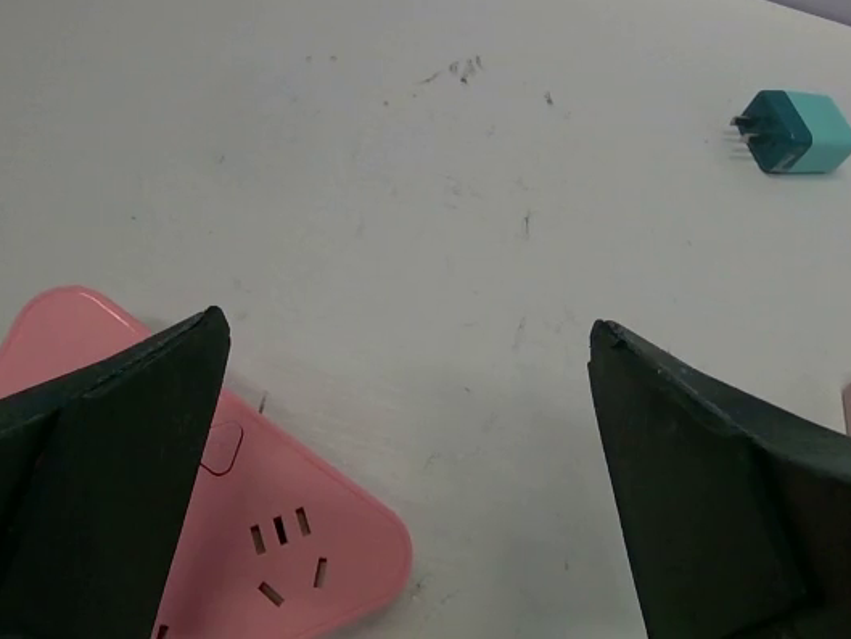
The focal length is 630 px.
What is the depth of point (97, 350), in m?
0.177
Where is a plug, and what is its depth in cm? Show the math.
Position in the image: (797, 132)
Edges: (795, 92), (795, 173)
Size in the image = 173 - 92 = 81 px
Physical size ≈ 4.3 cm
Distance = focal length · physical size / size in the image = 630 · 4.3 / 81 = 33.4 cm
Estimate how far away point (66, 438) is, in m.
0.085
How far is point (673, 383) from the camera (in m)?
0.102
